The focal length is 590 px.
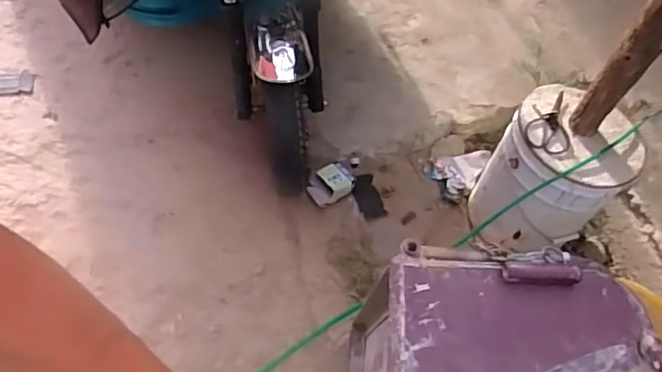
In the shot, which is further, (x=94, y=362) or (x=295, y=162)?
(x=295, y=162)

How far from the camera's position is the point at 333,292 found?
4.774 feet

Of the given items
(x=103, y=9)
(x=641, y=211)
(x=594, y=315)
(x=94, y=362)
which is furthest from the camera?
(x=641, y=211)

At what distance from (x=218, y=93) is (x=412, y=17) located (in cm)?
66.2

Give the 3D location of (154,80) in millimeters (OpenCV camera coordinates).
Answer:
(-539, -324, 1793)

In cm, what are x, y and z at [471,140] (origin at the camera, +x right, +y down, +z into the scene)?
(41.5, -13.6, 173.4)

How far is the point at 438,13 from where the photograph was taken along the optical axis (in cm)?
189.1

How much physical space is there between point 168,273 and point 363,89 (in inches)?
30.30

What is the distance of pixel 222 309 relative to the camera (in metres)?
1.411

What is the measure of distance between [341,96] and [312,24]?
376 millimetres

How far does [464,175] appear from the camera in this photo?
1678 millimetres

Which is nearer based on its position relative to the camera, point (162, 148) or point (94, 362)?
point (94, 362)

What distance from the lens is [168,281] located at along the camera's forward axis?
1.442 m

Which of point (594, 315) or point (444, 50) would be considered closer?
point (594, 315)

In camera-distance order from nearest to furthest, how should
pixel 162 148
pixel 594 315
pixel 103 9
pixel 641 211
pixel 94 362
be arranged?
pixel 94 362 < pixel 594 315 < pixel 103 9 < pixel 641 211 < pixel 162 148

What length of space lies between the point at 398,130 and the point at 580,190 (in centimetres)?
56.5

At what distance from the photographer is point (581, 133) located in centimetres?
131.2

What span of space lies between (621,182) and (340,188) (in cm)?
68.3

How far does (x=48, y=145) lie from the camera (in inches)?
64.04

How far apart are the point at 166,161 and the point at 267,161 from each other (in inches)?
11.09

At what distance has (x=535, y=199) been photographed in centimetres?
131.8

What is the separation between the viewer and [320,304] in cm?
143.4

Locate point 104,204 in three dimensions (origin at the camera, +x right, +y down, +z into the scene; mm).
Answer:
(-606, 48, 1564)
